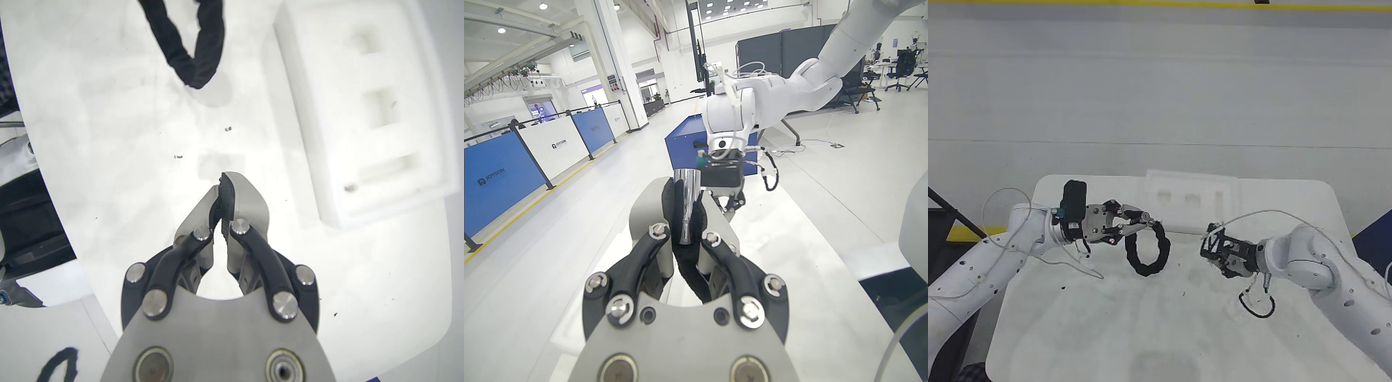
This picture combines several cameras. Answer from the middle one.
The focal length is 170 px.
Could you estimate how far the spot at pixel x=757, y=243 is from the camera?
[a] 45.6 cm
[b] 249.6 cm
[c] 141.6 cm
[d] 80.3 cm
a
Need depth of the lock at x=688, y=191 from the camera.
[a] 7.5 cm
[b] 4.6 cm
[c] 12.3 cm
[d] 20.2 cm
c
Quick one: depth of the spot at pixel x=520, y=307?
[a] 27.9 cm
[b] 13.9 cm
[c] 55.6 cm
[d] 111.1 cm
d
